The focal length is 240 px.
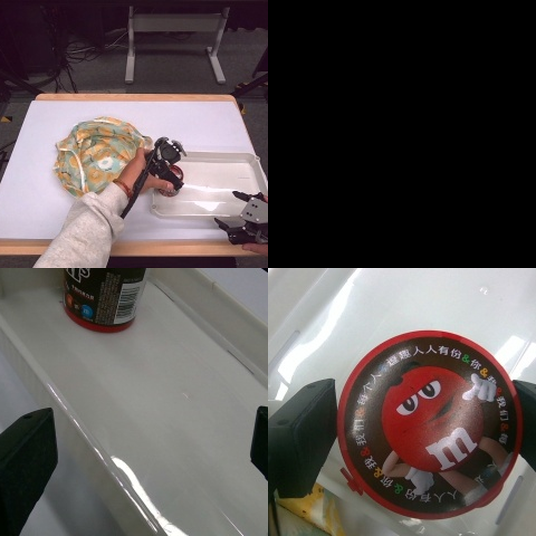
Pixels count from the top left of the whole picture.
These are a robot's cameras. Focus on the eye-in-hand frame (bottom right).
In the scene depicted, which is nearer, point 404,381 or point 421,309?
point 404,381

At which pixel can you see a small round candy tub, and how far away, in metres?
(428,423), 0.077 metres

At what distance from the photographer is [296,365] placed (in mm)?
155

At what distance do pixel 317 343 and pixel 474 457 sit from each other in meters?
0.125

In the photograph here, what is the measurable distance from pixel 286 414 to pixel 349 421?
0.019 metres

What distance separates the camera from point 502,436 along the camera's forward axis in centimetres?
7.9

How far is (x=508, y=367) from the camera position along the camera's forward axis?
0.550 feet

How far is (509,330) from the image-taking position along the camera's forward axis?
0.171m

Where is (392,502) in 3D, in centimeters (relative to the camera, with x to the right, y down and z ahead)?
(-0.3, 3.1, 7.5)

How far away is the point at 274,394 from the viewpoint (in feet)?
0.497

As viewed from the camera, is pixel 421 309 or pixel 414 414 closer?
pixel 414 414

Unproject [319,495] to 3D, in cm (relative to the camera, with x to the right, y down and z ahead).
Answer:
(-4.4, 5.0, 13.0)

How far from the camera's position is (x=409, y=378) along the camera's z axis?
7.9 centimetres

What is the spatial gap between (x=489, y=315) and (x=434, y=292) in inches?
1.66

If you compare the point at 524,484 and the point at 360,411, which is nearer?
the point at 360,411

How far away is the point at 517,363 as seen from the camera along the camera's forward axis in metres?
0.169

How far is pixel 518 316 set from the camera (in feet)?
0.567
